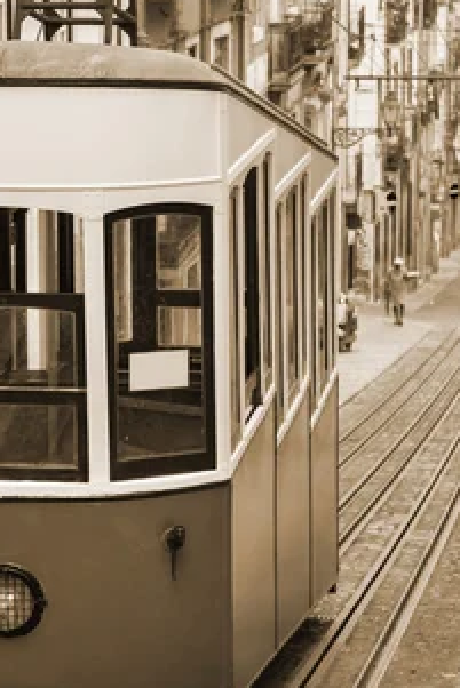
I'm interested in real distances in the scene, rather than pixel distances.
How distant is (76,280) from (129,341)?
308 mm

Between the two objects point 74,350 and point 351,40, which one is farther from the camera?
point 351,40

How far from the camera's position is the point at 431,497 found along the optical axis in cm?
2045

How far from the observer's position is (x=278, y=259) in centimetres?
1000

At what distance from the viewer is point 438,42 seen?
78.9 meters

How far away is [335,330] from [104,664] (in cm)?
434

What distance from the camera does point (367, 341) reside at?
42208 mm

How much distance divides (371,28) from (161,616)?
161ft

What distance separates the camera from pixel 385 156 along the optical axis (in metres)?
57.0

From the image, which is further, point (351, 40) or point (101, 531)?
point (351, 40)

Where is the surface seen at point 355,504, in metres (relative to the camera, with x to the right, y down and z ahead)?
(1.08, 1.38, 19.63)

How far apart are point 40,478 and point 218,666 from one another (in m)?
1.06

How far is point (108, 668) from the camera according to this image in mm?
8706

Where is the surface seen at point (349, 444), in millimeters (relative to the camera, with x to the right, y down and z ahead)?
(1280, 1083, 24528)

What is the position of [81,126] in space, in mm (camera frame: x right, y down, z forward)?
(-556, -813, 8474)

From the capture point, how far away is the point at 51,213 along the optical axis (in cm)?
851

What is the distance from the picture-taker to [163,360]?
8651 millimetres

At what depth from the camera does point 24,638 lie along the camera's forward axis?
867cm

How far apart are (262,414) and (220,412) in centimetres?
93

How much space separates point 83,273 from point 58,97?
2.18 ft
